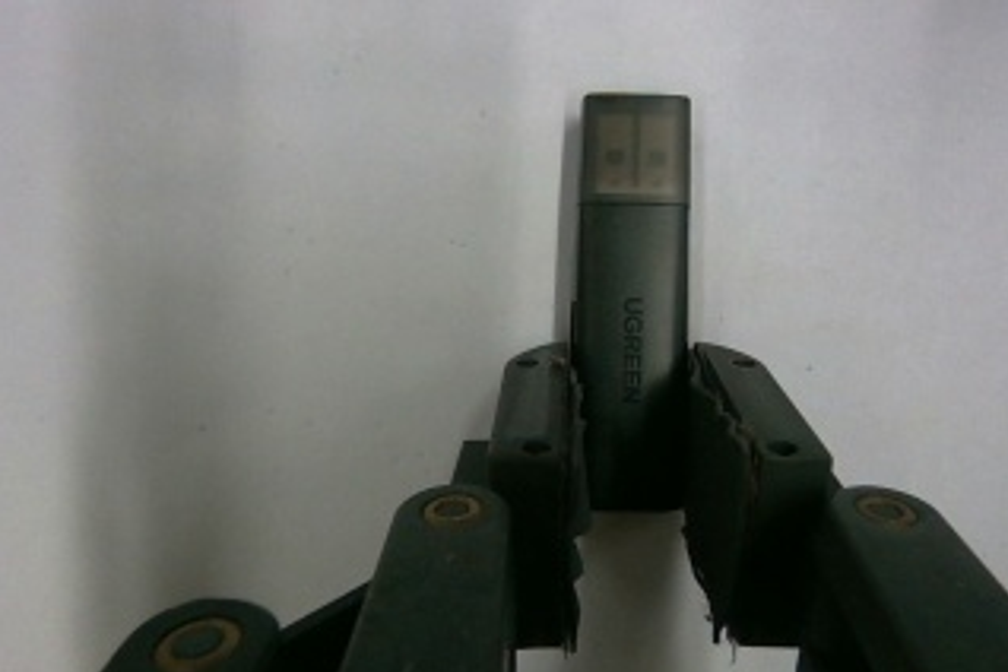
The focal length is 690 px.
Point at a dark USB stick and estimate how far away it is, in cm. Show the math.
Position in the image: (635, 125)
Edge pixels: (627, 509), (634, 97)
Span in the image = √((634 - 627)² + (509 - 97)²) = 412 px
Actual span ≈ 5.4 cm
Distance = focal length × actual span / span in the image = 690 × 5.4 / 412 = 9.0 cm
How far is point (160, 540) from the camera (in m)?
0.113
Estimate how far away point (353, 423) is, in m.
0.112
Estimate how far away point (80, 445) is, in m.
0.113
